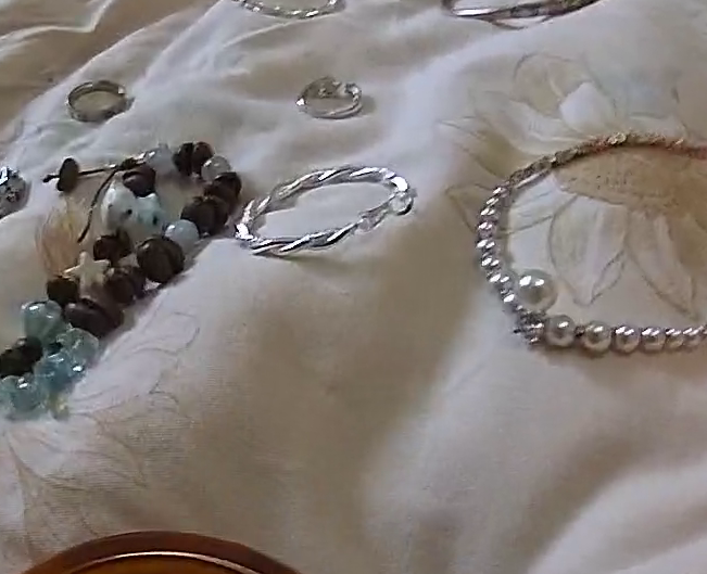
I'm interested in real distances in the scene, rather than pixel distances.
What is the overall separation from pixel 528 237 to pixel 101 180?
0.112 metres

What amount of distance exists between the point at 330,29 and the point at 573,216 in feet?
0.412

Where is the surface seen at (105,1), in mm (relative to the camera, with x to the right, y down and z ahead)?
(-104, -134, 267)

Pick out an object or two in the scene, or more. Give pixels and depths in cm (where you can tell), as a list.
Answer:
- bed (519, 444): 10.7 cm
- dark beaded bracelet (121, 246)
- pearl necklace (628, 330)

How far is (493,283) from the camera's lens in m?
0.131

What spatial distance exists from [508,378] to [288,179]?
0.078 meters

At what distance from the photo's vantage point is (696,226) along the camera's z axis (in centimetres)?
13.8

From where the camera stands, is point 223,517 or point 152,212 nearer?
point 223,517

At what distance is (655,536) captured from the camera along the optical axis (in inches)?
3.62

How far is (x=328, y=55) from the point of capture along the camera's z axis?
212 mm

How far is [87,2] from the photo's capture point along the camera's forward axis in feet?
0.869

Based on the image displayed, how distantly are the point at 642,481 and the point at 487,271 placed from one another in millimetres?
52

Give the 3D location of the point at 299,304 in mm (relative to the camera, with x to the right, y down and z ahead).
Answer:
(-10, 3, 130)

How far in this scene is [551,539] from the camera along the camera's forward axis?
94 millimetres

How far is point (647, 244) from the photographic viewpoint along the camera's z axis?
135 mm

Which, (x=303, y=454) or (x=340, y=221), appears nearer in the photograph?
(x=303, y=454)

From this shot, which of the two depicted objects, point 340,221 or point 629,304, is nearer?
point 629,304

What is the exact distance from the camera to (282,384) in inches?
4.65
